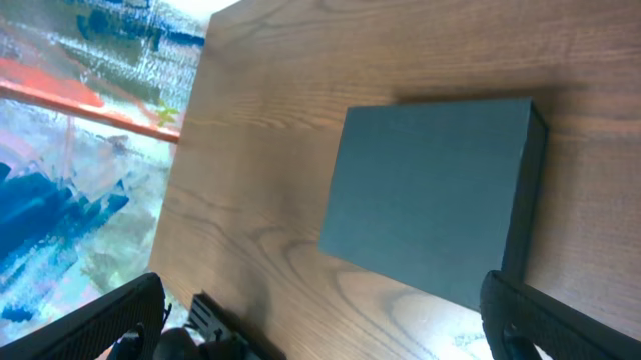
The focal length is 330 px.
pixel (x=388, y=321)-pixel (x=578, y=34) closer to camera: Pixel (x=578, y=34)
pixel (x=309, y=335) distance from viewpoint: 48.7 centimetres
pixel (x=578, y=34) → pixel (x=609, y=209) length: 17.6 centimetres
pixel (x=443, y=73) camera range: 41.5 centimetres
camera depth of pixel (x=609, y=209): 28.1 centimetres
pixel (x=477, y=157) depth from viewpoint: 28.6 centimetres
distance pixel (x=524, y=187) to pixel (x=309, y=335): 36.3 centimetres
